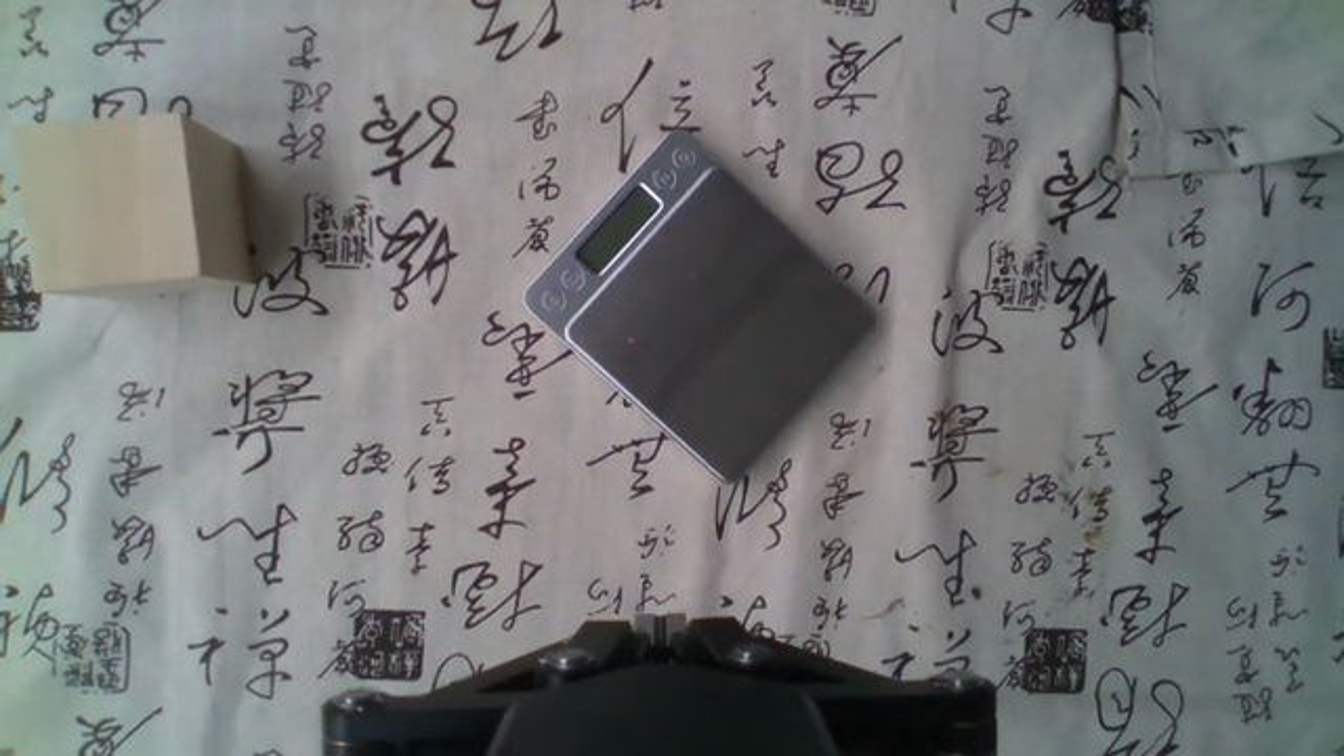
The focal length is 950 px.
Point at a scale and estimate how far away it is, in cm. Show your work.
Pixel: (683, 295)
Edge pixels: (598, 213), (805, 401)
Size in pixels = √((805 - 598)² + (401 - 213)²) = 280 px
True size ≈ 12.2 cm
Distance from the camera = focal length · true size / size in pixels = 950 · 12.2 / 280 = 41.4 cm
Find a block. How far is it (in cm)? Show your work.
Pixel: (129, 179)
Edge pixels: (125, 117), (140, 291)
Size in pixels = √((140 - 125)² + (291 - 117)²) = 175 px
True size ≈ 6.2 cm
Distance from the camera = focal length · true size / size in pixels = 950 · 6.2 / 175 = 33.7 cm
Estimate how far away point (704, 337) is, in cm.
41.2
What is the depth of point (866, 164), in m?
0.428
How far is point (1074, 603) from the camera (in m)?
0.443
